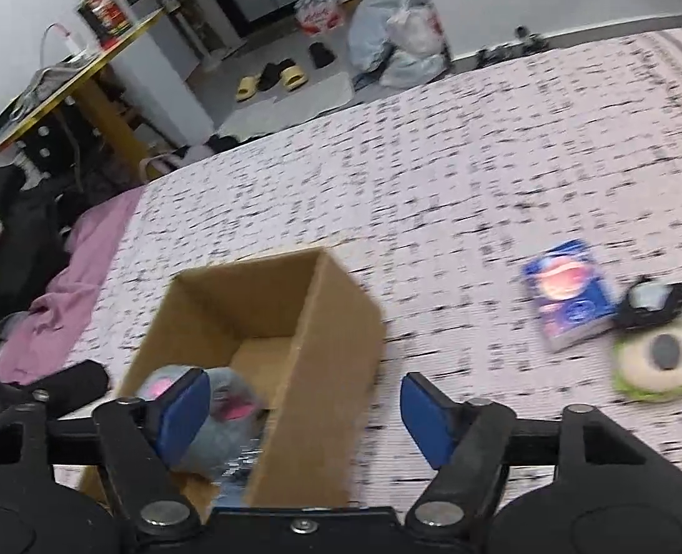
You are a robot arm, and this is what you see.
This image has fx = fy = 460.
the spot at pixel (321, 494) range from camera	9.7 in
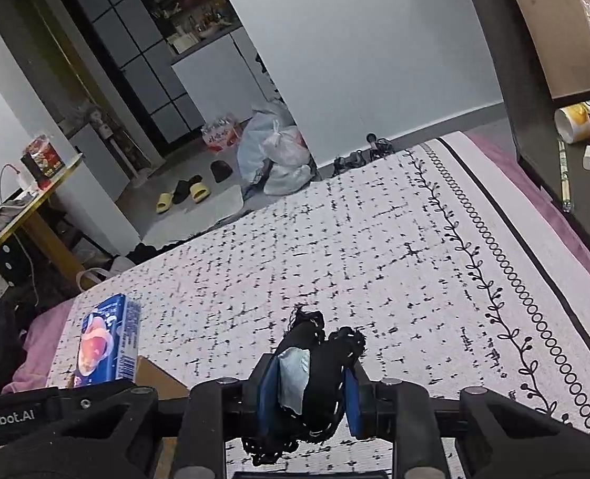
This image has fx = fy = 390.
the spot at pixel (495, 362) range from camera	12.1 in
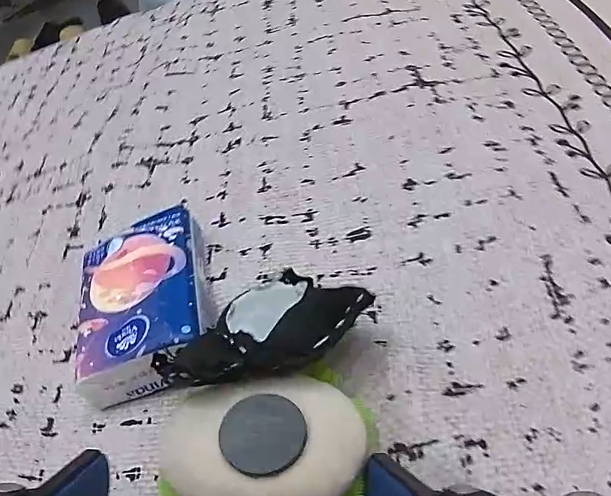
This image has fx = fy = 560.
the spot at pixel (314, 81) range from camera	12.8 in
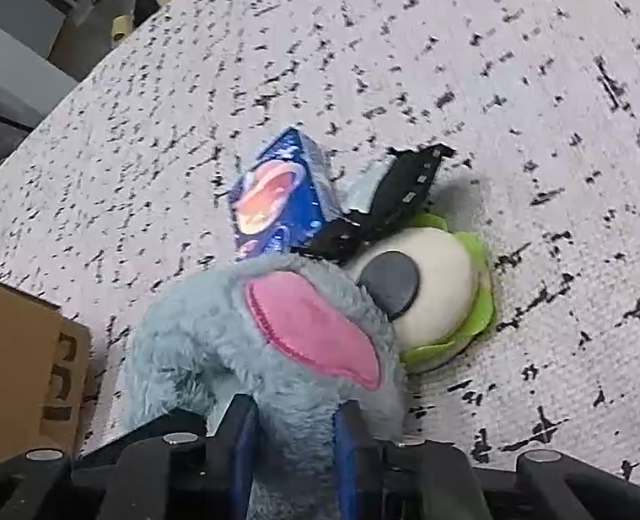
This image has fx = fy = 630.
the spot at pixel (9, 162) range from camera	30.5 in
